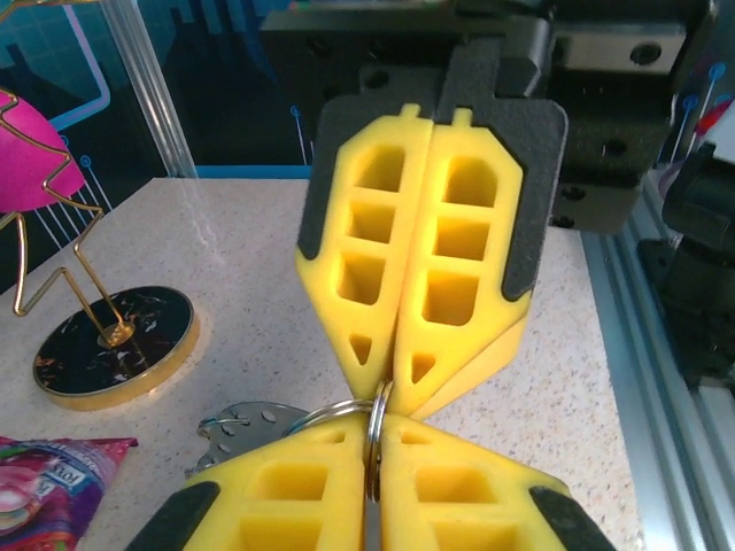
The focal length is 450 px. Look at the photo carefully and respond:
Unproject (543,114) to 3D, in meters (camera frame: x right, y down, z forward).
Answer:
(0.034, -0.031, 0.087)

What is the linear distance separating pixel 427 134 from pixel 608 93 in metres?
0.054

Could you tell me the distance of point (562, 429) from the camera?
1.105 ft

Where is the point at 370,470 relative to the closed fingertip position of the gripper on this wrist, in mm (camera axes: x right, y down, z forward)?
(-1, -1, -18)

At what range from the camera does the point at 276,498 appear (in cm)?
6.8

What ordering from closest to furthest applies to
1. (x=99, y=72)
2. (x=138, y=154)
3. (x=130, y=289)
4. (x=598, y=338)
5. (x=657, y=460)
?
(x=657, y=460), (x=598, y=338), (x=130, y=289), (x=99, y=72), (x=138, y=154)

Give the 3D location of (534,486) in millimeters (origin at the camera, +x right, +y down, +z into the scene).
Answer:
(24, 31, 64)

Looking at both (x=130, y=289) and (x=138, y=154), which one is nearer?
(x=130, y=289)

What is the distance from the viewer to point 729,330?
0.372 metres

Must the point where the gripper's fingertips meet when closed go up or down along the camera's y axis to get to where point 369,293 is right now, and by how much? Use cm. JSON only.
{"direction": "up", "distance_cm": 3.0}

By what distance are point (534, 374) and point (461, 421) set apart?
0.080 meters

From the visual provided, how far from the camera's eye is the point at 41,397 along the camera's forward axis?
420 millimetres

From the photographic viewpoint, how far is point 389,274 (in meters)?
0.091

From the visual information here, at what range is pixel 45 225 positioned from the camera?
0.620m

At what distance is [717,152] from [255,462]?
0.401m

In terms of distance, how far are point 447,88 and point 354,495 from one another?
7.9 centimetres

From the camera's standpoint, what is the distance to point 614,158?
0.385 feet

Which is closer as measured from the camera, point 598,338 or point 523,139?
point 523,139

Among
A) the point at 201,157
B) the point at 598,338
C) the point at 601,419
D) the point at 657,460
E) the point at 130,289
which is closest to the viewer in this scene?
the point at 657,460

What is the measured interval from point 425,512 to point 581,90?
0.106 metres

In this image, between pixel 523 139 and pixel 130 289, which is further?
pixel 130 289

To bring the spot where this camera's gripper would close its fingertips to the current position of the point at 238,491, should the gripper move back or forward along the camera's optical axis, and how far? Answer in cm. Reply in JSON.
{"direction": "back", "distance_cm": 3.0}

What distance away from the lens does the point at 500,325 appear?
0.279 feet

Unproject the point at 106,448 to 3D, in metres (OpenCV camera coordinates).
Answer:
(-0.204, 0.135, 0.345)

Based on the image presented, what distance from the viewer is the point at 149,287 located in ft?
1.665

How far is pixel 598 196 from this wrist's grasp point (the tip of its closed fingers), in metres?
0.091
